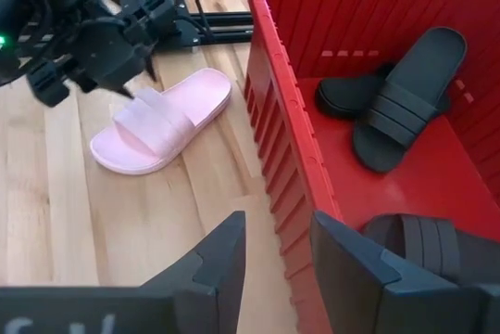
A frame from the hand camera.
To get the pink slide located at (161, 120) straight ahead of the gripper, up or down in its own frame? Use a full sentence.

For pointing at the pink slide located at (161, 120), the required vertical shift in the gripper's frame is down.

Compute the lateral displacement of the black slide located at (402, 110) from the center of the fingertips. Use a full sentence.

To be in line with the black slide located at (402, 110), the fingertips should slide 21.7cm to the right.

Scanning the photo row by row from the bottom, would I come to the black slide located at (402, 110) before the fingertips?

No.

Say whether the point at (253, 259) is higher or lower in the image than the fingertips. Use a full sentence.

The point at (253, 259) is lower in the image.

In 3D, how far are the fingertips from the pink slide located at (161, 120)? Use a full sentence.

Measured at the fingertips, my distance to the pink slide located at (161, 120) is 36.5cm.

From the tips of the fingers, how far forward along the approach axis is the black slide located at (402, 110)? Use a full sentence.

The axial distance from the jaws to the black slide located at (402, 110) is 36.8cm.

